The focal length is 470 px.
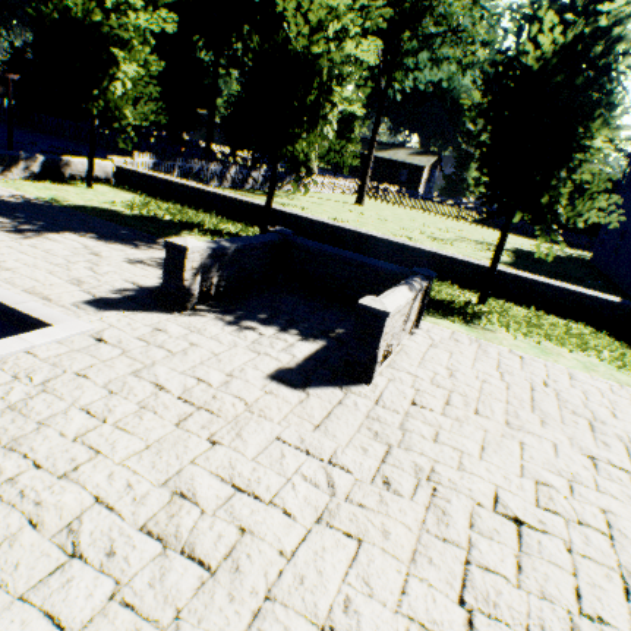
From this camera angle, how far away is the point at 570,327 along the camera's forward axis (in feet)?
38.3

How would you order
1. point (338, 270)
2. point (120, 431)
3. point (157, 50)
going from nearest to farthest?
point (120, 431) < point (338, 270) < point (157, 50)

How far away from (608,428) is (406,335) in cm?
332

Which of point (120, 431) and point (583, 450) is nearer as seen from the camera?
point (120, 431)

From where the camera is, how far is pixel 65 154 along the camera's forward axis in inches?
950

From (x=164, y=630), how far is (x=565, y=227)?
154ft

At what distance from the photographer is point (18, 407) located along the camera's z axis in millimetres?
4309

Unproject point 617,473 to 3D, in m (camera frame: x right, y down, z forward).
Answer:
(3.49, 1.82, 5.40)

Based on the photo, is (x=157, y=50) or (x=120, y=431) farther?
(x=157, y=50)

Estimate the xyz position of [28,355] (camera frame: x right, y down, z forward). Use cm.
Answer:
(-314, 43, 520)

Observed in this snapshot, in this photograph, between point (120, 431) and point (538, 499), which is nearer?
point (120, 431)

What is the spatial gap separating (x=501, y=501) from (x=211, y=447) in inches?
110

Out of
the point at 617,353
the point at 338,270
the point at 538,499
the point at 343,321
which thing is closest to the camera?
the point at 538,499

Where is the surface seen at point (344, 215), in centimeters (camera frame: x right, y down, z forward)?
(160, -542, 2526)

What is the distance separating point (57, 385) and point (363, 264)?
5.90 metres

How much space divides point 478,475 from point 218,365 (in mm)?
3232

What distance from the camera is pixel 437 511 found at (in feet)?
13.6

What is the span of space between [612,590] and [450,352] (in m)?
4.70

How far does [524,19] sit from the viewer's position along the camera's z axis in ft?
27.6

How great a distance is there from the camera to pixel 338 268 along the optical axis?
9.43m

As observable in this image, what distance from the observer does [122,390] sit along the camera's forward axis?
4.93 meters

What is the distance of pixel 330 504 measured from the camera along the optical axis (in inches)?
156

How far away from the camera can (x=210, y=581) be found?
120 inches
